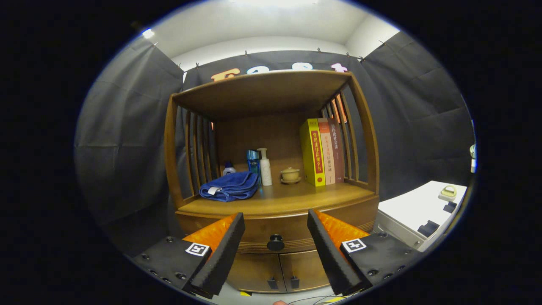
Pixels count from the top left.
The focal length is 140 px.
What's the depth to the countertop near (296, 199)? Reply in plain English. The camera is separated from the countertop near (296, 199) by 42.4 centimetres.
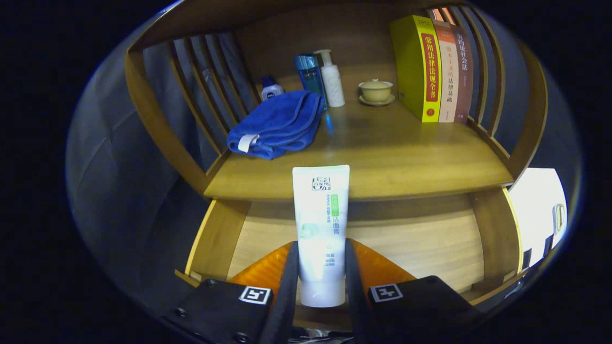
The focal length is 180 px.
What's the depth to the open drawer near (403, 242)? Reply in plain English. The camera is separated from the open drawer near (403, 242) by 27.5 centimetres.
